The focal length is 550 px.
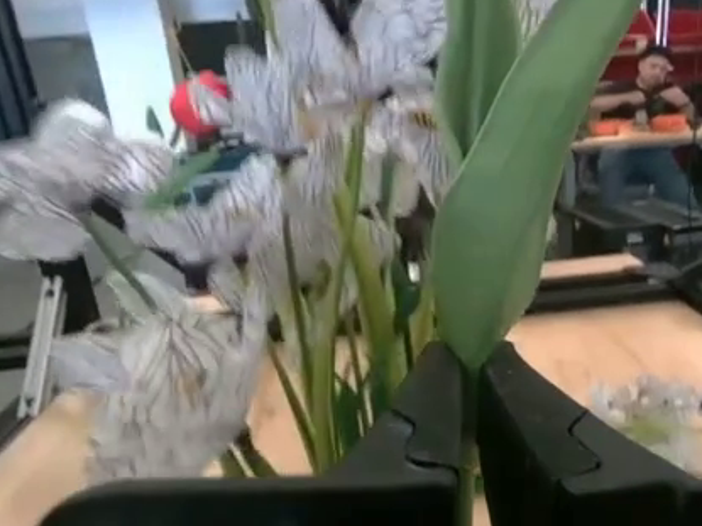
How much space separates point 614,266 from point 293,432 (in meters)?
0.530

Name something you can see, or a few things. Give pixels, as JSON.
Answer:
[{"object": "broad leaf", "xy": [526, 149]}]

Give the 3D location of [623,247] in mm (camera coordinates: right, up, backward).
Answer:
(1073, 61, -2037)

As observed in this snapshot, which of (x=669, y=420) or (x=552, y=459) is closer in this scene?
(x=552, y=459)

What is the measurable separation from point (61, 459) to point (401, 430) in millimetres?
521

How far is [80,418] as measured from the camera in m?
0.559

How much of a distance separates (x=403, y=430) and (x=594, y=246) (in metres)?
2.271

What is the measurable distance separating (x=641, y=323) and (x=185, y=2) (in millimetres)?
4862

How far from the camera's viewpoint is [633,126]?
9.615 feet

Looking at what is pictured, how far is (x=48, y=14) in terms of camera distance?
473.1 centimetres

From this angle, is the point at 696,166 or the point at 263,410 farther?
the point at 696,166

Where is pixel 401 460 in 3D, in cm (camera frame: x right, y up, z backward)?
(0.6, -2.2, -6.1)

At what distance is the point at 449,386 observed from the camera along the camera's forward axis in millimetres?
82

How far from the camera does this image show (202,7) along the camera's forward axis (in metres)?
4.616

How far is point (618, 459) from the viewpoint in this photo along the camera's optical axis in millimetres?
59

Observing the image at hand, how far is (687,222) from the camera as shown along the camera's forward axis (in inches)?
78.00

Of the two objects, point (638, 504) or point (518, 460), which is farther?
point (518, 460)

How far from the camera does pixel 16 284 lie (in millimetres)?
3566
